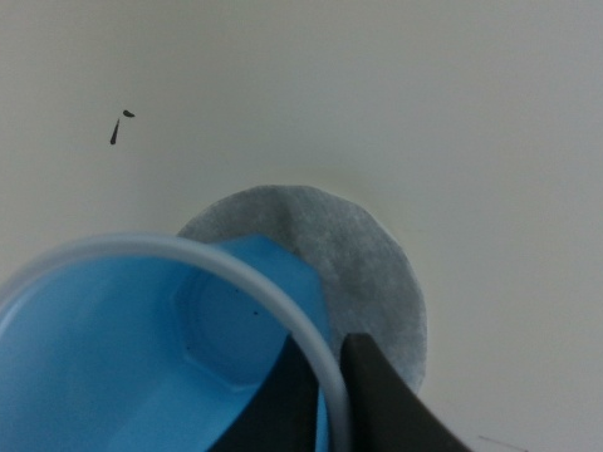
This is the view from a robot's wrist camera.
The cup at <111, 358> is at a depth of 14.2 centimetres.
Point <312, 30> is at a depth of 16.1 centimetres.
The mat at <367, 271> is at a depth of 15.0 centimetres.
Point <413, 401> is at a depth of 8.9 centimetres.
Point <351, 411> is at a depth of 10.0 centimetres.
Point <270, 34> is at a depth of 16.4 centimetres.
